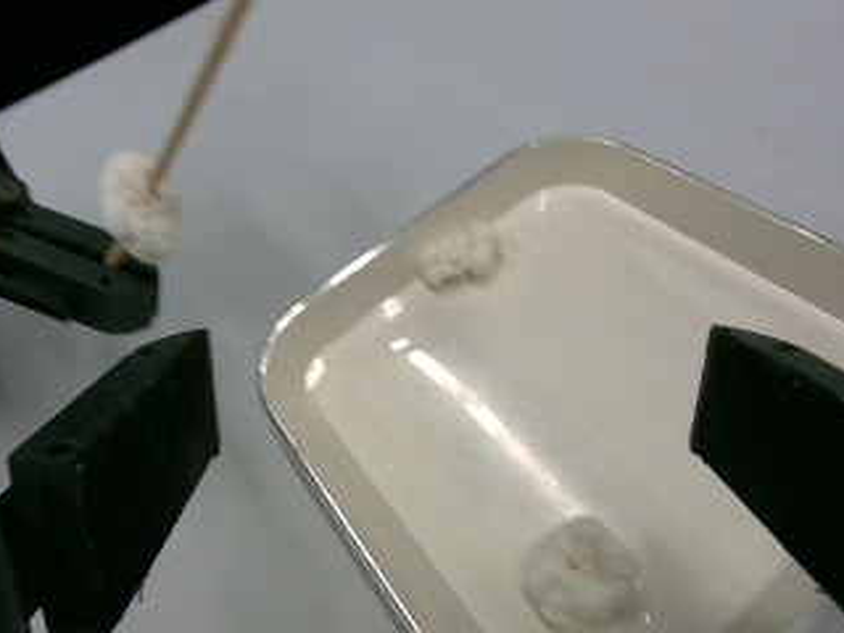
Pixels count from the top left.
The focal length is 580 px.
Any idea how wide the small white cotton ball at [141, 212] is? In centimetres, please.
~1.7 centimeters.
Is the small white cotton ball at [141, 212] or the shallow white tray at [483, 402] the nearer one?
The small white cotton ball.
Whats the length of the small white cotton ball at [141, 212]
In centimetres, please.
~2.4 centimeters.
